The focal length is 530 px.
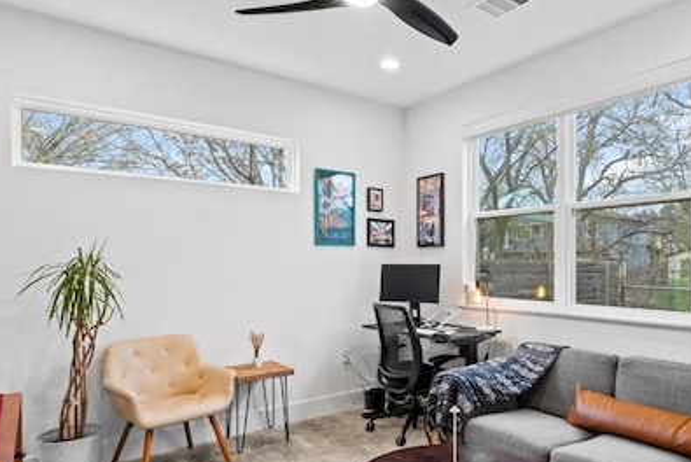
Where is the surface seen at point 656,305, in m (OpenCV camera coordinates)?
(1.95, 0.46, 3.06)

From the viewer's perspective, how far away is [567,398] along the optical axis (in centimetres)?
297

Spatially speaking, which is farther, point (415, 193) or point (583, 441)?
point (415, 193)

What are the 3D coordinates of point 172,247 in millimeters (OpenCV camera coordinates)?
(-1199, 134, 3982)

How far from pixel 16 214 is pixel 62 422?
1.27 meters

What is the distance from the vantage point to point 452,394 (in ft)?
9.72

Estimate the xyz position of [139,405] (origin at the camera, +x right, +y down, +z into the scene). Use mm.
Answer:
(-1180, 1025, 3216)

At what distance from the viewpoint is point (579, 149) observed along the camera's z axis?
3.64m

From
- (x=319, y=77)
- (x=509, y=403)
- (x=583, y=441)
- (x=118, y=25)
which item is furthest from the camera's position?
(x=319, y=77)

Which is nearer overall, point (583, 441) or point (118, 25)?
point (583, 441)

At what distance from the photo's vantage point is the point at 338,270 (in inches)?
185

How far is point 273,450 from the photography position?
3.71 m

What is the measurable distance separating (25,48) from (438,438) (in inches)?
140

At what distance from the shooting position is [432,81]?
14.7 feet

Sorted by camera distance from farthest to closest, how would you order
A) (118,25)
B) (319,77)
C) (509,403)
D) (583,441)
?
(319,77) > (118,25) > (509,403) > (583,441)

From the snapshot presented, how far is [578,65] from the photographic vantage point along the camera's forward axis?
11.6ft

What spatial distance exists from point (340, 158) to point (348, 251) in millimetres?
821

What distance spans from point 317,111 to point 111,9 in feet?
5.55

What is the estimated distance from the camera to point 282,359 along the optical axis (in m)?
4.37

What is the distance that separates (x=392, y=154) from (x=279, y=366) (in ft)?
7.38

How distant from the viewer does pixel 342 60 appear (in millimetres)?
4089

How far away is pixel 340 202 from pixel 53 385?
2483 millimetres

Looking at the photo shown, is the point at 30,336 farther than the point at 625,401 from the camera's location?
Yes
